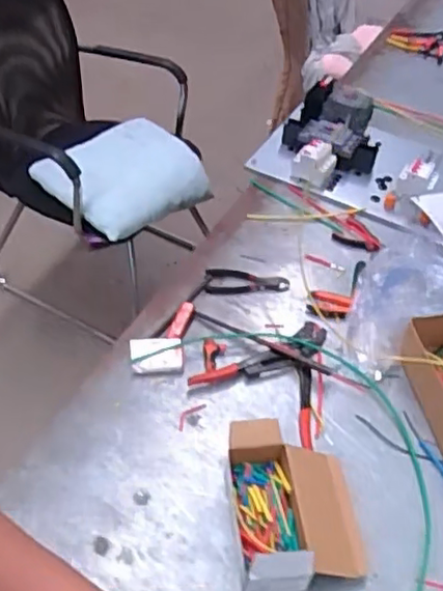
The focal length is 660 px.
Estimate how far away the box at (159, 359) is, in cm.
110.9
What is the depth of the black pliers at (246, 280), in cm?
125.9
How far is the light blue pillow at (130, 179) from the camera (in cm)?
172.2
